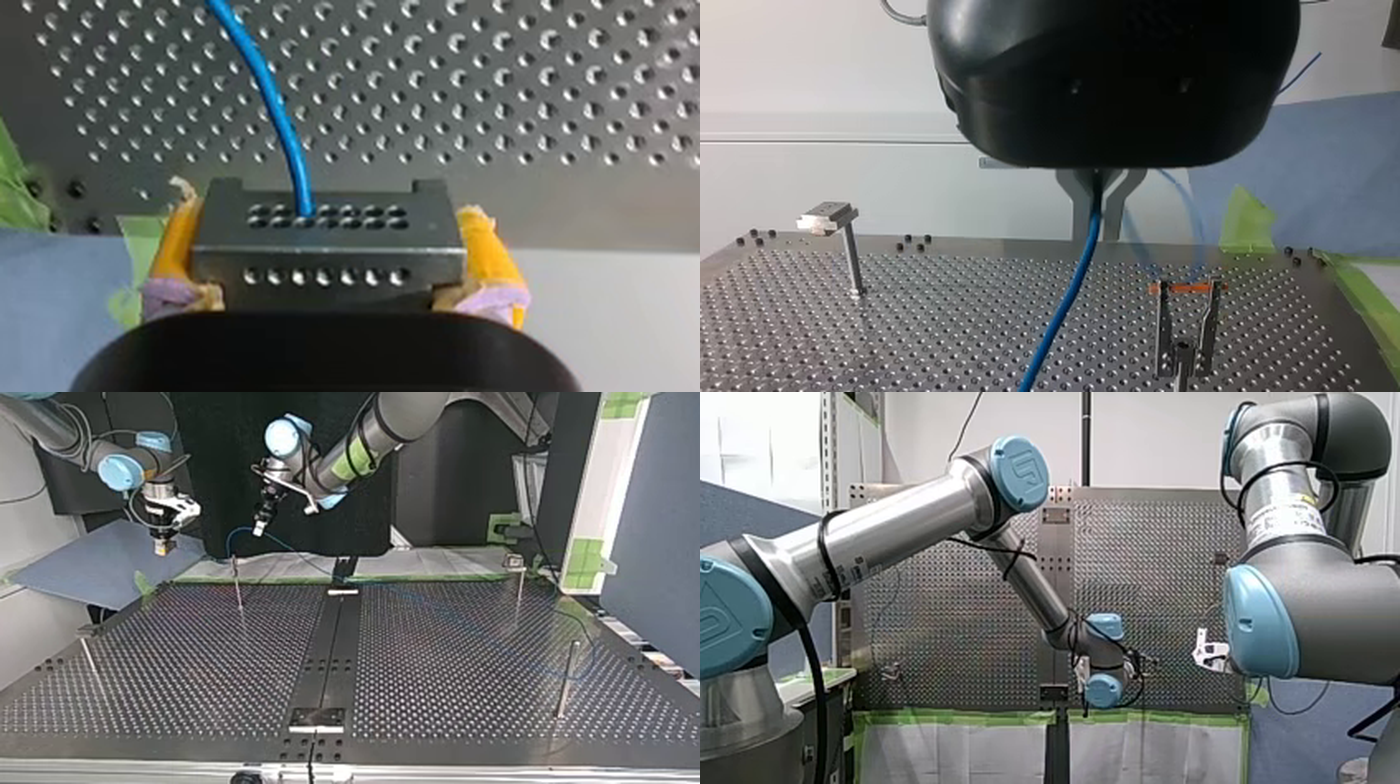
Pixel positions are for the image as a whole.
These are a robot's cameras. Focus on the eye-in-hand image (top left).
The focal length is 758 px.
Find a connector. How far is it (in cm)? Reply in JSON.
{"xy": [319, 232], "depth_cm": 11.5}
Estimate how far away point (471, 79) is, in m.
0.360
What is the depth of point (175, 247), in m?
0.118
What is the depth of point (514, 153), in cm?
38.3
